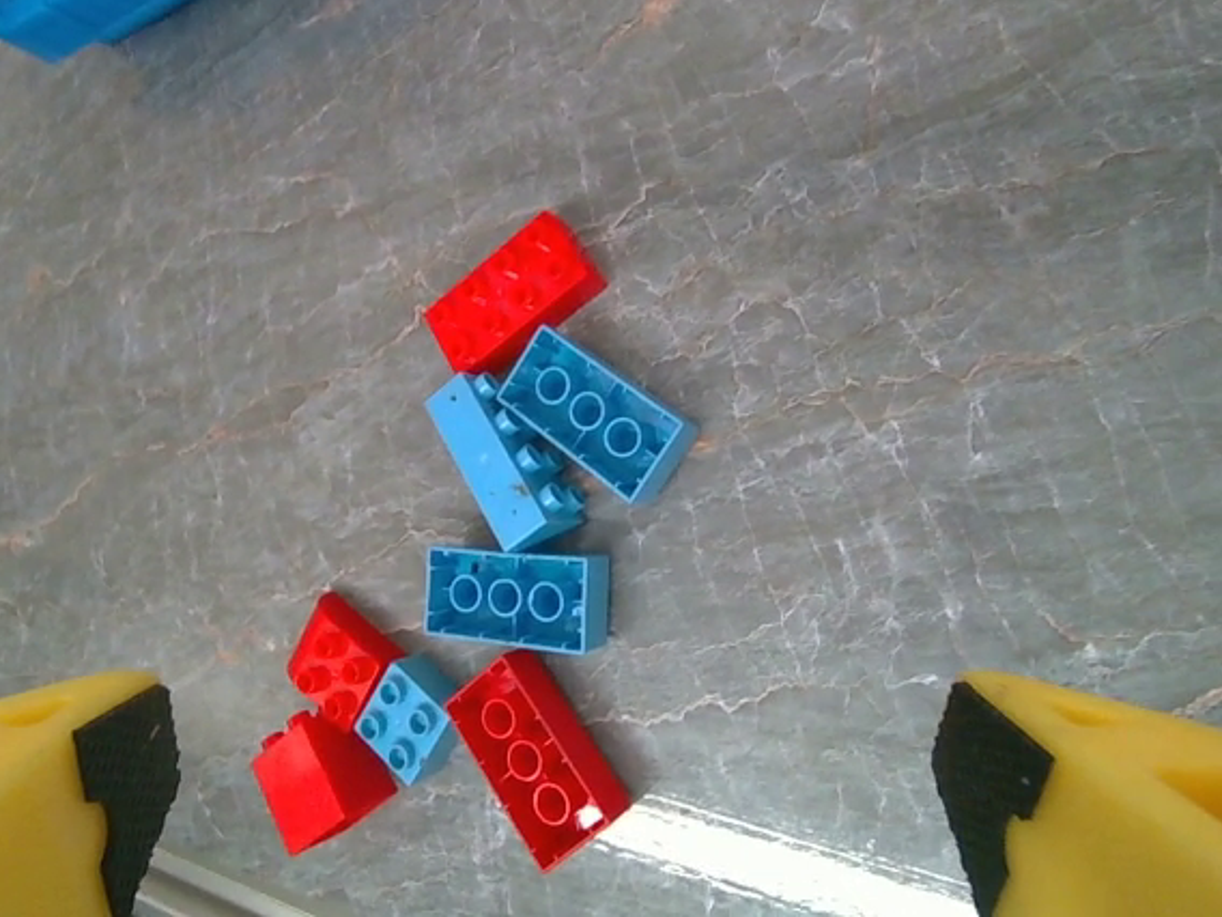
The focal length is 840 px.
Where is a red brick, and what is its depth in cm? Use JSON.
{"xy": [517, 293], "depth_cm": 30.7}
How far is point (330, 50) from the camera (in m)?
0.394
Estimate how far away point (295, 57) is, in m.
0.404
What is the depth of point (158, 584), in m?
0.401
